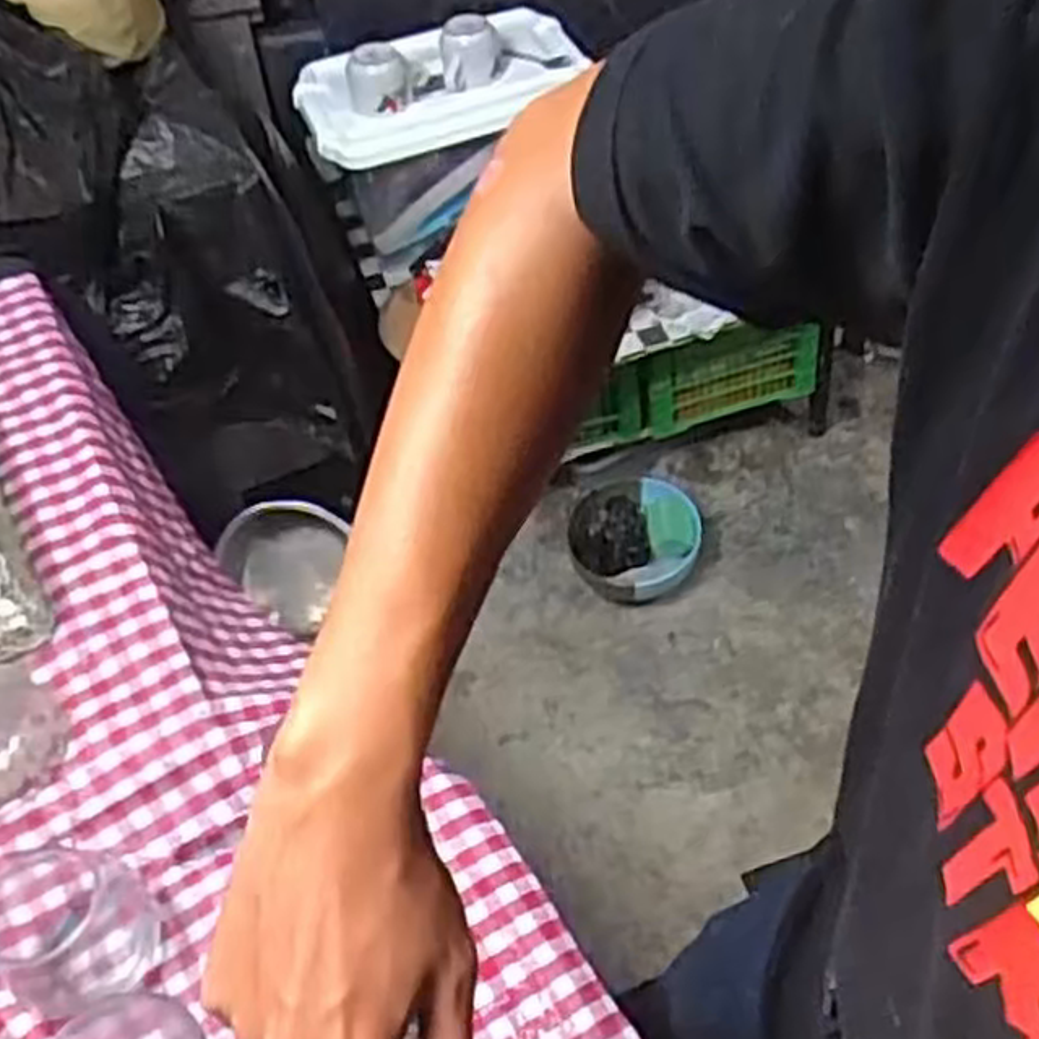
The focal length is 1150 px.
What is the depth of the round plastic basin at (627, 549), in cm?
180.3
